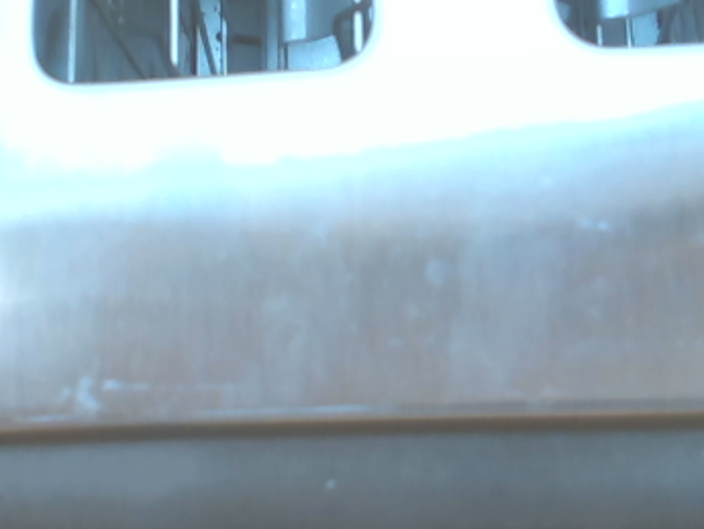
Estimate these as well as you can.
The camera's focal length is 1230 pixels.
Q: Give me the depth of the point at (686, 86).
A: 12.3 cm
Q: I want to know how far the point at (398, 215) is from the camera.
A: 12.1 cm
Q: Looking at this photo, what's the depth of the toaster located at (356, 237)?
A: 12.1 cm
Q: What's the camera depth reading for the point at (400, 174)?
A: 12.2 cm
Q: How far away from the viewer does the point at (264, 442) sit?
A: 11.9 cm
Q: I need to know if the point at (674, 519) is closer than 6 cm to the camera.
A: no
